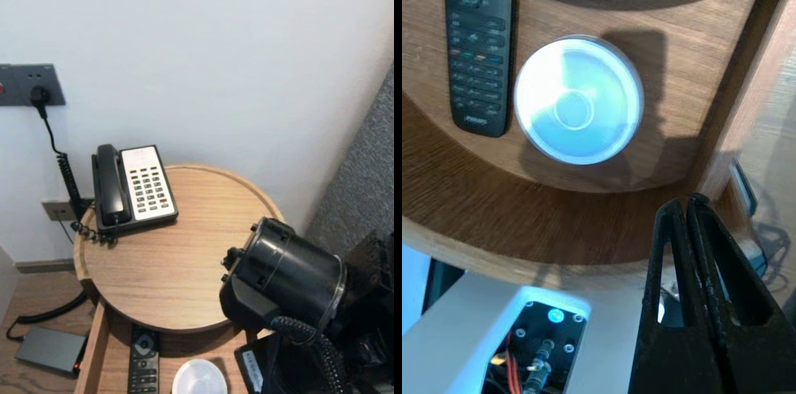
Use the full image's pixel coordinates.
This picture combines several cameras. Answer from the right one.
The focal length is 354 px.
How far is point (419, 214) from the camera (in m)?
0.233
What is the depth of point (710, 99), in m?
0.266
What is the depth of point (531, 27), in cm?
26.2
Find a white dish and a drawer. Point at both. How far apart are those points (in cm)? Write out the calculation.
White dish: at (580, 100), depth ≈ 22.2 cm
Drawer: at (434, 219), depth ≈ 23.4 cm
Difference in the image plane ≈ 12.5 cm
Depth difference = 23.4 − 22.2 = 1.2 cm
Straight-line distance = √(difference in the image plane² + depth difference²) = √(12.5² + 1.2²) = 12.6 cm
